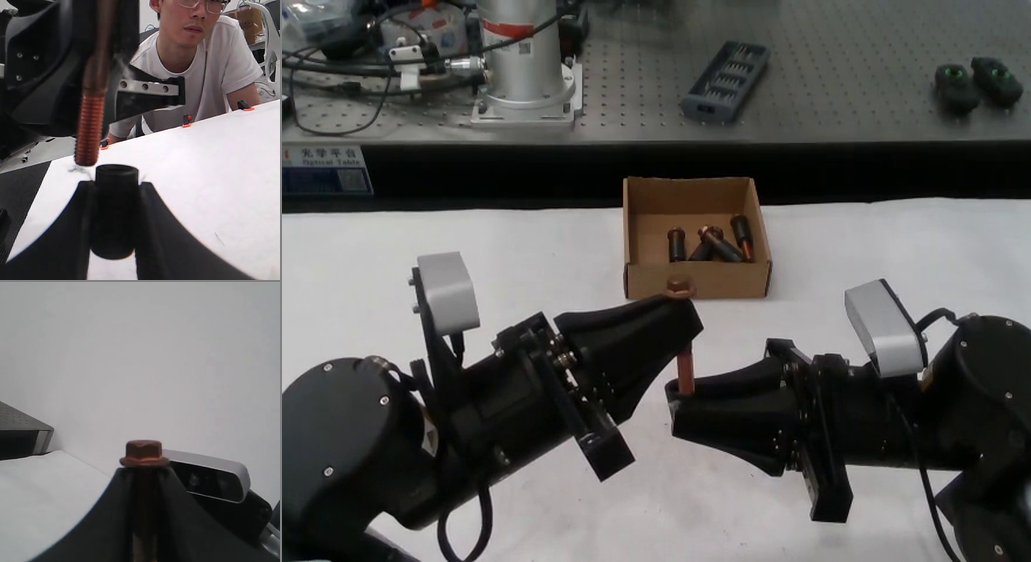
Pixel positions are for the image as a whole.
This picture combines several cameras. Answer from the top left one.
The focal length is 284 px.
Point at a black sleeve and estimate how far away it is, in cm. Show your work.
Pixel: (113, 213)
Opposite edges: (114, 259), (118, 165)
Span in the image = √((118 - 114)² + (259 - 165)²) = 94 px
Physical span ≈ 3.4 cm
Distance = focal length × physical span / span in the image = 284 × 3.4 / 94 = 10.3 cm
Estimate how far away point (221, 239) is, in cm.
29.4
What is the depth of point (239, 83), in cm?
70.5
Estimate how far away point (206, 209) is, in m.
0.348
